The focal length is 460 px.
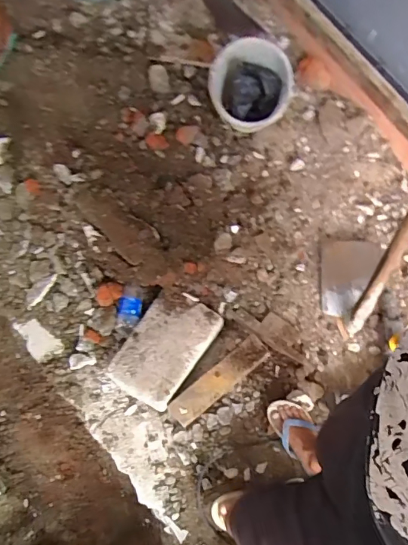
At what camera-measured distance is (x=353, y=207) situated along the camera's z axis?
161.5 centimetres

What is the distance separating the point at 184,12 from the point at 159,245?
936 millimetres

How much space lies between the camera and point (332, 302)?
146.9 cm

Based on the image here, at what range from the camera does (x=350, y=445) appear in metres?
0.574

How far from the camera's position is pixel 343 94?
1.783 metres

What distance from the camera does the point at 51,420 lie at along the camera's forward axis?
1456 millimetres

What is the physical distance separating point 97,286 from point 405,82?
1155 millimetres

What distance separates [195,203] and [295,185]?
1.246 ft

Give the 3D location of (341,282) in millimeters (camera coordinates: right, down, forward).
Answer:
(445, 49, 1502)

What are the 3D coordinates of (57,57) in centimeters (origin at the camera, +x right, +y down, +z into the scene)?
(-43.7, -61.0, 160.7)

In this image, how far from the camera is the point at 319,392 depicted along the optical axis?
131.1 centimetres

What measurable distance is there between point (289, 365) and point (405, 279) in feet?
1.611

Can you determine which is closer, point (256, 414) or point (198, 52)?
point (256, 414)

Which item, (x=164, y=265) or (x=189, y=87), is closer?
(x=164, y=265)

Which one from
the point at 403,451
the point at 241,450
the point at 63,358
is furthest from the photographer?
the point at 63,358

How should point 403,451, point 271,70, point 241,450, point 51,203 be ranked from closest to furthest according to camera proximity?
point 403,451 → point 241,450 → point 51,203 → point 271,70

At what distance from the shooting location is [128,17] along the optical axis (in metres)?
1.855

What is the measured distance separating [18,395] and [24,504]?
0.362 meters

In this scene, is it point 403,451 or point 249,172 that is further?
point 249,172

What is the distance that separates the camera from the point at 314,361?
1.381m

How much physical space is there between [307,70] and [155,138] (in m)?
0.620

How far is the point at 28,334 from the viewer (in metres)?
1.416

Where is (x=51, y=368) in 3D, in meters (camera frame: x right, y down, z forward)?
(-0.452, 0.298, 1.354)
